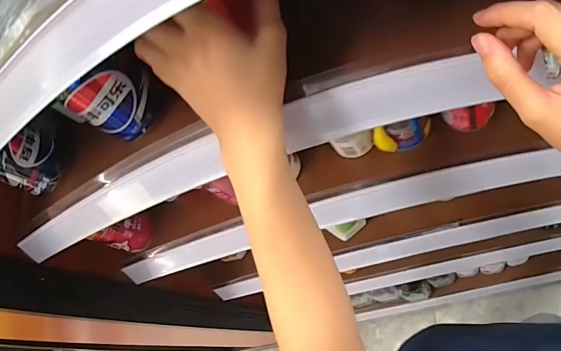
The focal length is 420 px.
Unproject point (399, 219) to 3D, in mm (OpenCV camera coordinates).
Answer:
(208, 77, 713)

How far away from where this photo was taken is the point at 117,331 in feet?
6.011

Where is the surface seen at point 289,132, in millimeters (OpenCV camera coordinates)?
(6, -34, 335)

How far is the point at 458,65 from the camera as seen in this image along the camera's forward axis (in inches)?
10.41

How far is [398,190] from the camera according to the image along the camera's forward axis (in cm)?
47.3

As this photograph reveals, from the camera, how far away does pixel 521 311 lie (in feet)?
4.059

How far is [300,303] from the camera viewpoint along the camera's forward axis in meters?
0.301

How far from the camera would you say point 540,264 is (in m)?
1.053

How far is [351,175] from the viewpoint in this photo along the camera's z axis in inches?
21.61

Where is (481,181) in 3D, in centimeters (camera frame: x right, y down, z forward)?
(22.4, 0.1, 44.1)

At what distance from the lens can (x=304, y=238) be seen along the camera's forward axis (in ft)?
0.953

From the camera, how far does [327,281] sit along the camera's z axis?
305 millimetres
